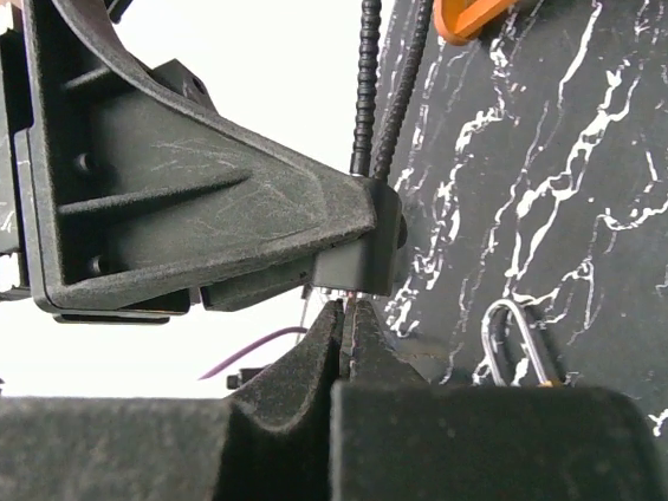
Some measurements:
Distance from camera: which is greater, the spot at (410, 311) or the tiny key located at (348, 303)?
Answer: the spot at (410, 311)
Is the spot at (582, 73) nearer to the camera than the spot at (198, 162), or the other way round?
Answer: the spot at (198, 162)
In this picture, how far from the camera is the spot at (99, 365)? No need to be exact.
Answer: 0.75 m
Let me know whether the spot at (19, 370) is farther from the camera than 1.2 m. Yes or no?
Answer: no
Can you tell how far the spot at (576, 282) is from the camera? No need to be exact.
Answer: 0.29 m
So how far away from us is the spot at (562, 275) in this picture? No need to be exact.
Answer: 0.30 m
